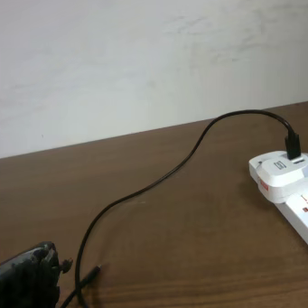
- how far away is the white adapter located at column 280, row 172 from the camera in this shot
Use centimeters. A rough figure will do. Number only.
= 31
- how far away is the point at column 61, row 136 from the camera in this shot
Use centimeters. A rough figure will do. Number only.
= 67
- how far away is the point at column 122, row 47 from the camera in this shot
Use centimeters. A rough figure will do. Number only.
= 57
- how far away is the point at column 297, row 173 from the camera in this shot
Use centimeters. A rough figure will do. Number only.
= 30
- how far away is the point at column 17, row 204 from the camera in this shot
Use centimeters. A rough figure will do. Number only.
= 52
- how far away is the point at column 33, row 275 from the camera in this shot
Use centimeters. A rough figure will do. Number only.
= 9
